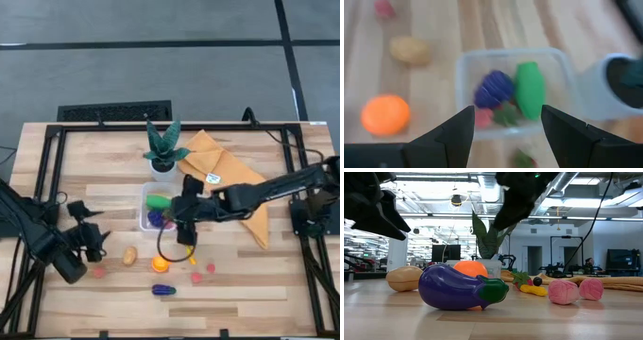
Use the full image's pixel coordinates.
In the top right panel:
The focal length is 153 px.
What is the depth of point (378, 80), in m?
0.236
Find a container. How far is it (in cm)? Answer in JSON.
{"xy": [514, 91], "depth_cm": 22.6}
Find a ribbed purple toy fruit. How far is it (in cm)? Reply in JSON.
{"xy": [494, 90], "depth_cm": 21.1}
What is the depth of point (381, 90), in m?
0.231
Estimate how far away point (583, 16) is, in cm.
36.2
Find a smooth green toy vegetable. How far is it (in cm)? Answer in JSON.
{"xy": [529, 91], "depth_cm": 22.1}
